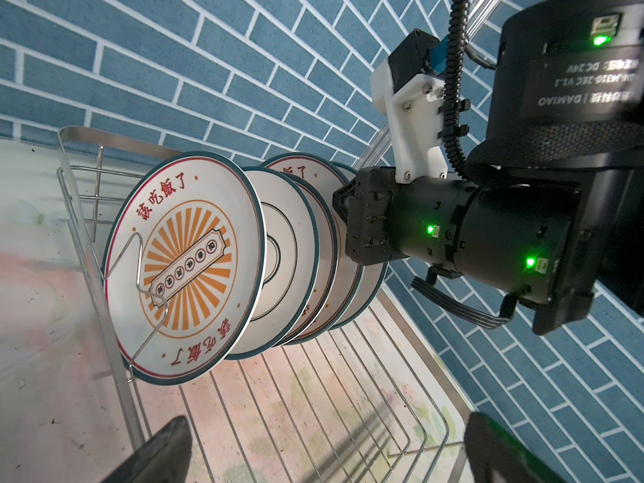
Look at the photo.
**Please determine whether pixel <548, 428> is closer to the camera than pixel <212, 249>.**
no

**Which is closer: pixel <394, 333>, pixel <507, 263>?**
pixel <507, 263>

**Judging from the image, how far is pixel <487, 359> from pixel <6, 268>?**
76.7 centimeters

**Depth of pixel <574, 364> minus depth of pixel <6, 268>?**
25.4 centimeters

